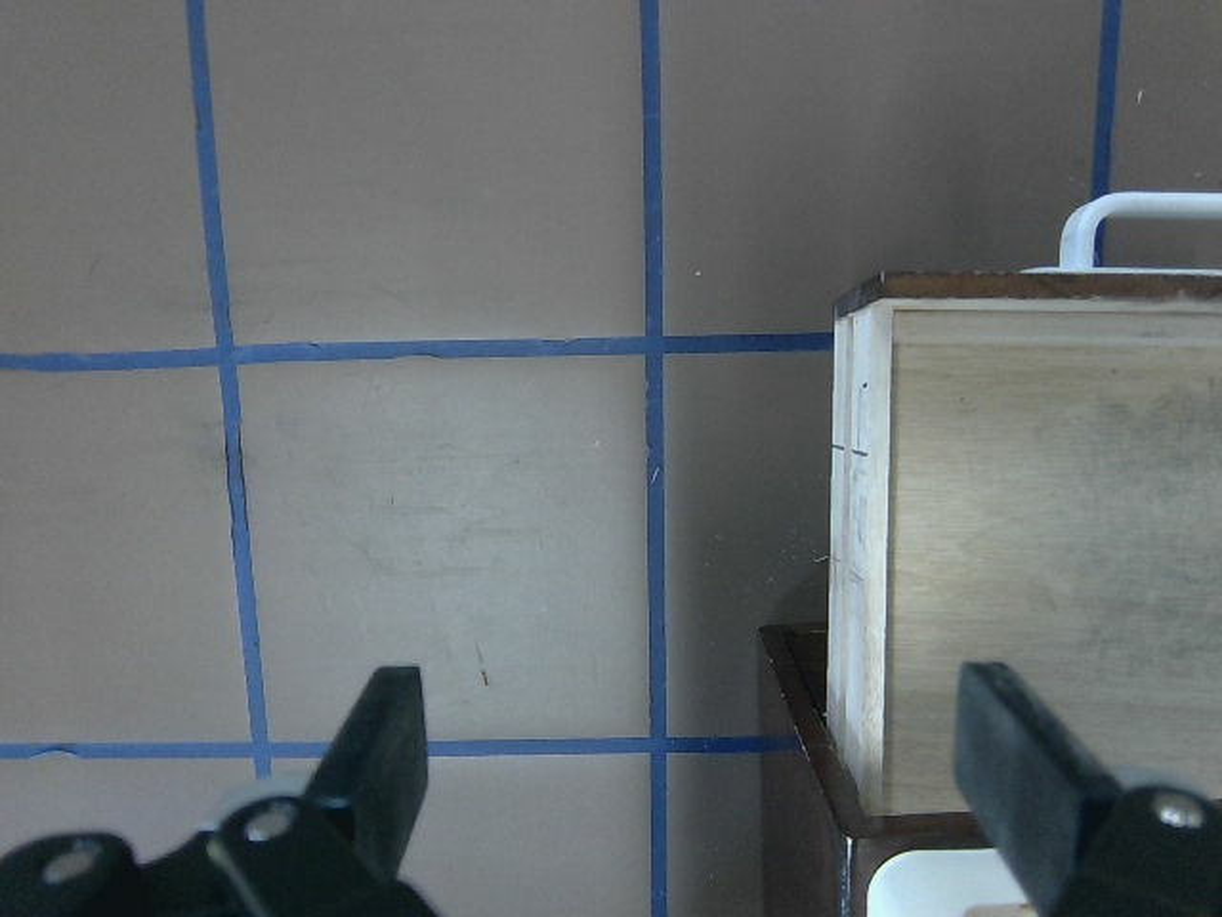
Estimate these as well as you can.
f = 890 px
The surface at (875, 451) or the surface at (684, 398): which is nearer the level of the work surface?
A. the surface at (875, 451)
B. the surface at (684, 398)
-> B. the surface at (684, 398)
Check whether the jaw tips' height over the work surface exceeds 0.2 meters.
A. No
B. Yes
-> B. Yes
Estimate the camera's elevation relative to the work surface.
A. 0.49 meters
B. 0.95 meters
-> A. 0.49 meters
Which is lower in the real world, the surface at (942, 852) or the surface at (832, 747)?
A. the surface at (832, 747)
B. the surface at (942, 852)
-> A. the surface at (832, 747)
